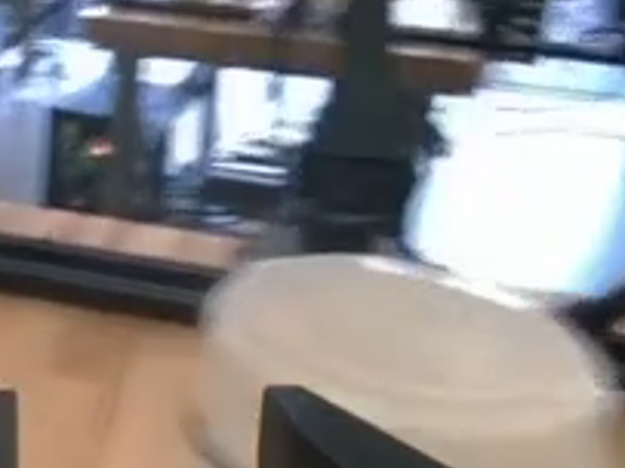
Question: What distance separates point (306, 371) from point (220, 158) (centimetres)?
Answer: A straight line from point (306, 371) to point (220, 158) would be 263.2 cm long.

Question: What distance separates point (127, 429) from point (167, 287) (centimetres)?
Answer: A straight line from point (127, 429) to point (167, 287) would be 18.4 cm long.

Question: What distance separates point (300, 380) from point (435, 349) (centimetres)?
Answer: A straight line from point (300, 380) to point (435, 349) would be 4.3 cm long.

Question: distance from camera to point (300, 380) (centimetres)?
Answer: The distance between the lens and point (300, 380) is 25.0 cm.

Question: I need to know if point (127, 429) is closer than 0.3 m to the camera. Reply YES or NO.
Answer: NO

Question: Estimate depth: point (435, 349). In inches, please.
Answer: Point (435, 349) has a depth from the camera of 10.8 in.

